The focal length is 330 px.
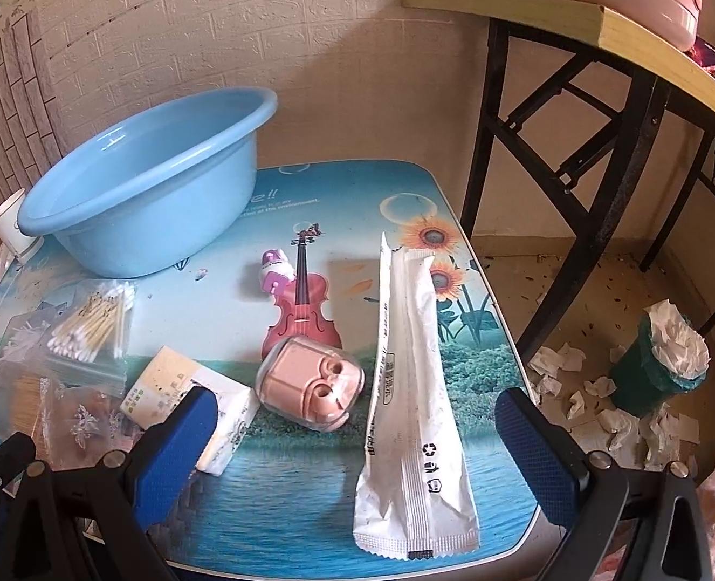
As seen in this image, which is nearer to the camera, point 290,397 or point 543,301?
point 290,397

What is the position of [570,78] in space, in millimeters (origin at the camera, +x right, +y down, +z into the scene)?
(367, -364, 390)

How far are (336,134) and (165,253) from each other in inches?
23.47

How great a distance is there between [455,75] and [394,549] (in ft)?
2.567

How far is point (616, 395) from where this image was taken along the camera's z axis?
0.641 m

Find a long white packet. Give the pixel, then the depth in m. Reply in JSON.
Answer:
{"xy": [410, 401], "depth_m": 0.142}

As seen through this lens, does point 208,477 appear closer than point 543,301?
Yes

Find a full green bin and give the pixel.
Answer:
(663, 358)

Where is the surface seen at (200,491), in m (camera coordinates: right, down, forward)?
(-0.077, 0.098, 0.127)

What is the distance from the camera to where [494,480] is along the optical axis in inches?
5.05

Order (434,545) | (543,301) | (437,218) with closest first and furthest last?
(434,545)
(437,218)
(543,301)

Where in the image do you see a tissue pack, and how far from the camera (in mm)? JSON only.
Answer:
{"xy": [163, 380], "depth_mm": 144}

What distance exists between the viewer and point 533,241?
3.174 ft

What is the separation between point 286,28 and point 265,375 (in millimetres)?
681

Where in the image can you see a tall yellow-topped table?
(652, 45)

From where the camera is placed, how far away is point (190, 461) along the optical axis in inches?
3.13

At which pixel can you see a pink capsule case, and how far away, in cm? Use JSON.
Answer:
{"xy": [313, 380], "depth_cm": 14.3}

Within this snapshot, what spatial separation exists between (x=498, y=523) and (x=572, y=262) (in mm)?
354

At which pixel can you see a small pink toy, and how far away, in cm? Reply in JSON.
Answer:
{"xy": [277, 272], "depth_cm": 20.2}

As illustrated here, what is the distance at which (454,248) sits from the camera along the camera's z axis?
23.9cm

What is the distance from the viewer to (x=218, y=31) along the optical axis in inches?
18.99

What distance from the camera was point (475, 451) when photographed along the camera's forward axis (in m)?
0.140

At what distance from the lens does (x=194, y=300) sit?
212mm
